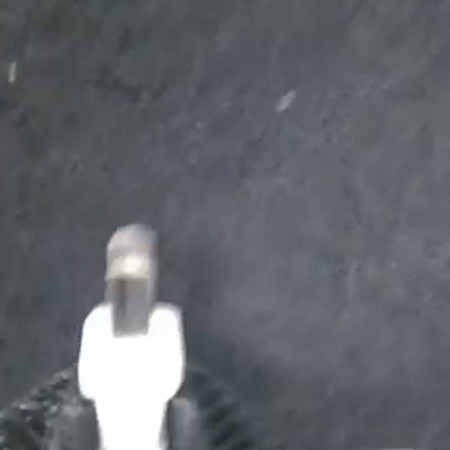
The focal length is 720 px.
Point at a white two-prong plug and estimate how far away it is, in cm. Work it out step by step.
Location: (127, 356)
Edges: (77, 380), (178, 391)
Span in the image = √((178 - 77)² + (391 - 380)²) = 102 px
Actual span ≈ 1.7 cm
Distance = focal length · actual span / span in the image = 720 · 1.7 / 102 = 12.0 cm
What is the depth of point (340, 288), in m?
0.121
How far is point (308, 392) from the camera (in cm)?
12.7
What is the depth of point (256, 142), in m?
0.113
